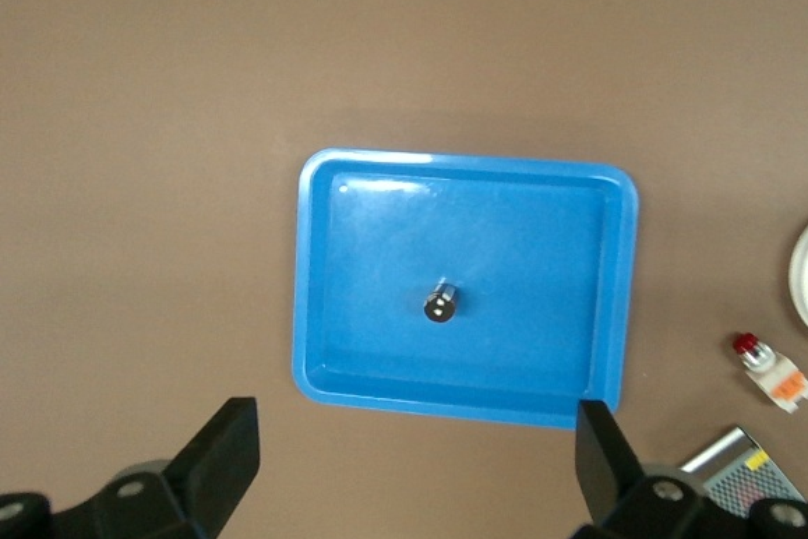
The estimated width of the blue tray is 0.336 m.
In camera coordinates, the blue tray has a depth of 0.584 m.
